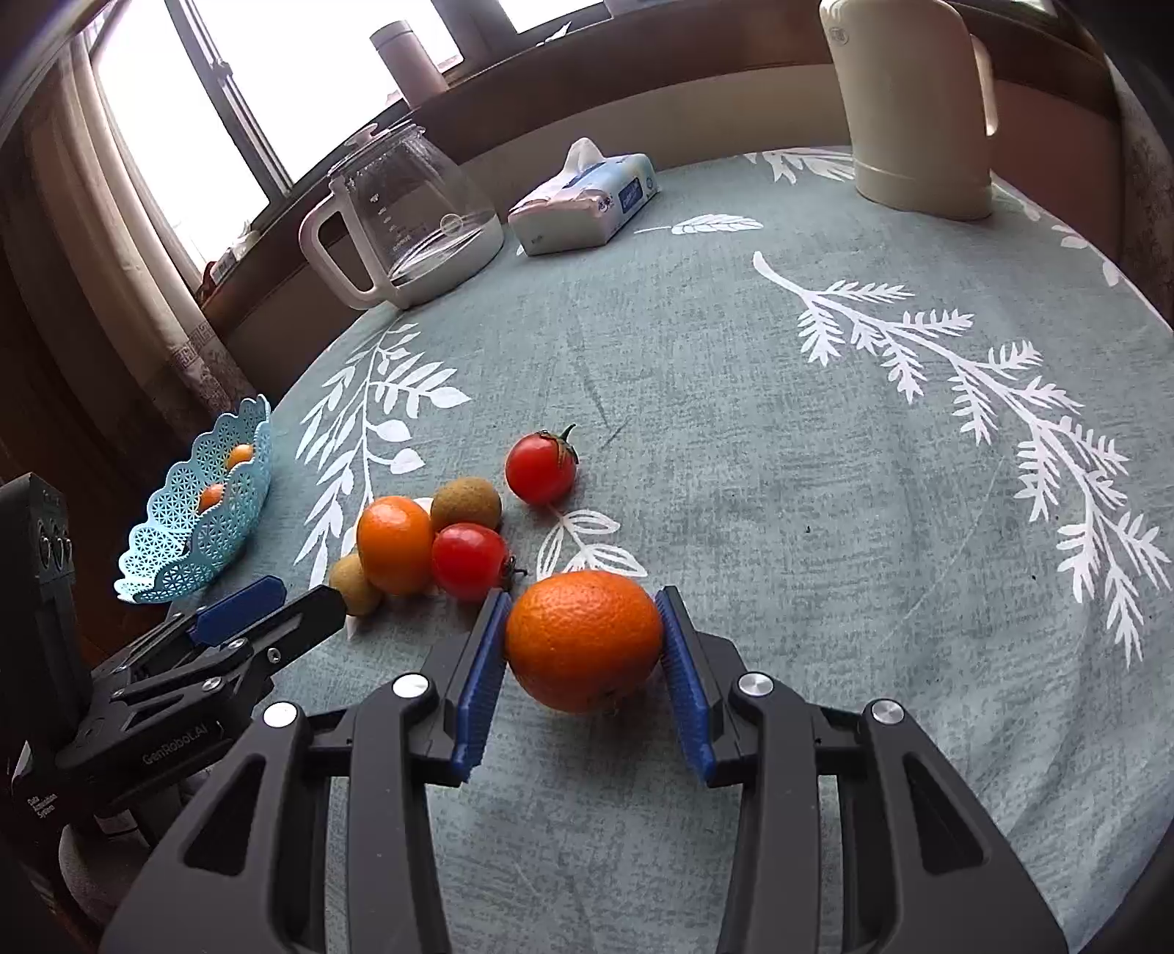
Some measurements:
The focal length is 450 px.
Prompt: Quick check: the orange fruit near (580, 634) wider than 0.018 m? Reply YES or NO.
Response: YES.

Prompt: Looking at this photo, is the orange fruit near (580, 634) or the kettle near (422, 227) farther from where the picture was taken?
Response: The kettle.

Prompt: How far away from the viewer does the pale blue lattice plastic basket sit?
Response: 0.225 m.

